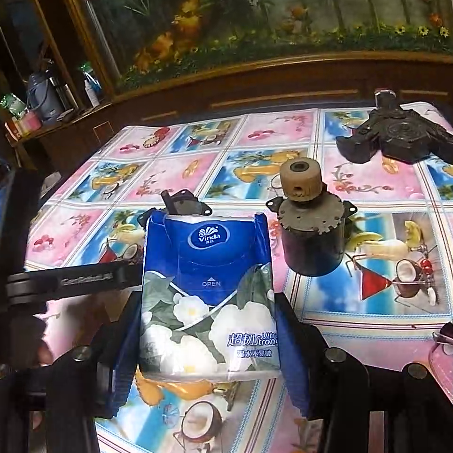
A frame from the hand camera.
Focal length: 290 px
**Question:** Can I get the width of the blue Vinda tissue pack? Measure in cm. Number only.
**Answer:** 5.2

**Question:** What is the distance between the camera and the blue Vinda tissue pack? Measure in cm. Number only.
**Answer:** 11.1

